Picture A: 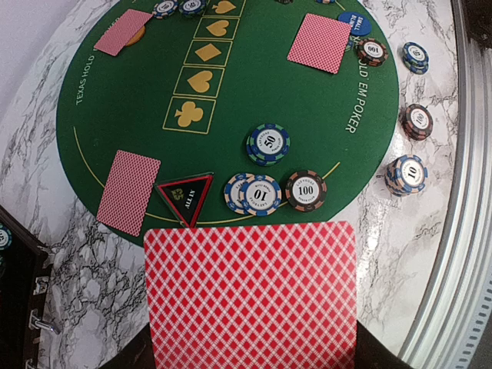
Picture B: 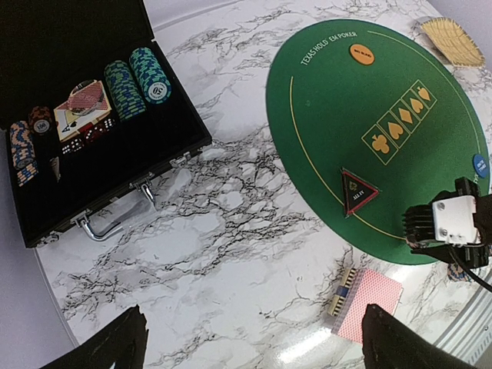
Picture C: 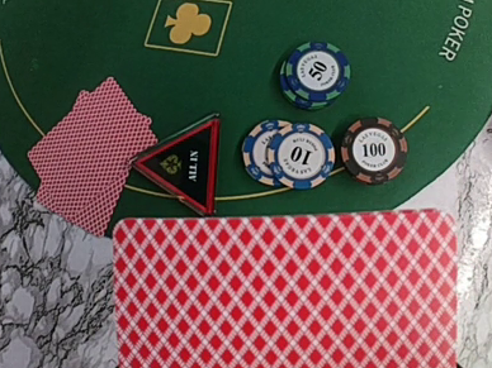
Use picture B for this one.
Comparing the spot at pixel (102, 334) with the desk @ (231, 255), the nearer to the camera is the spot at pixel (102, 334).
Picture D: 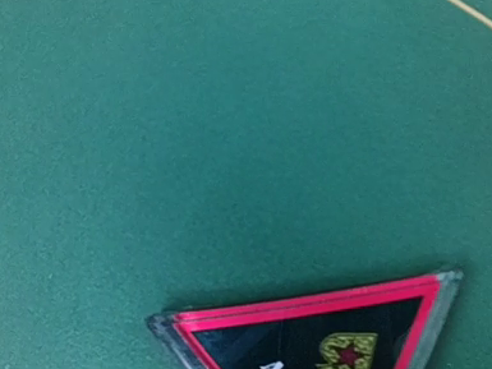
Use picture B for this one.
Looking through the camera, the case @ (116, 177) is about 12.0in away.
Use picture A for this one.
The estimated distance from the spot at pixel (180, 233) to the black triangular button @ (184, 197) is 7.7in.
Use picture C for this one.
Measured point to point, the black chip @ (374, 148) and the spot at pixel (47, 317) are 10.0in apart.
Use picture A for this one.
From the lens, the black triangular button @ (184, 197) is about 10.3in away.
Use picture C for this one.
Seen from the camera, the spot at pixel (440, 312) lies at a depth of 2.7in.
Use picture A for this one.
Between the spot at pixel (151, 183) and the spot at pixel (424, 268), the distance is 12.6in.
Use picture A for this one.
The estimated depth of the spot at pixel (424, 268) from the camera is 9.4in.
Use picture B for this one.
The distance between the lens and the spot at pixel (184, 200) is 12.6in.
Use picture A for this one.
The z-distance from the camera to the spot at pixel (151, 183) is 10.7in.
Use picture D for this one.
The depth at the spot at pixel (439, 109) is 3.7in.
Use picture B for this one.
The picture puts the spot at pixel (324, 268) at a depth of 12.3in.
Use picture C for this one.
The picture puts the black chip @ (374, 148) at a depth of 9.7in.
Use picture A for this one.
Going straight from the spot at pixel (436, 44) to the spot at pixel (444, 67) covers 1.8in.
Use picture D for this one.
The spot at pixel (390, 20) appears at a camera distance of 3.9in.
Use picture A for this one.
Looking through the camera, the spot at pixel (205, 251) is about 2.8in away.
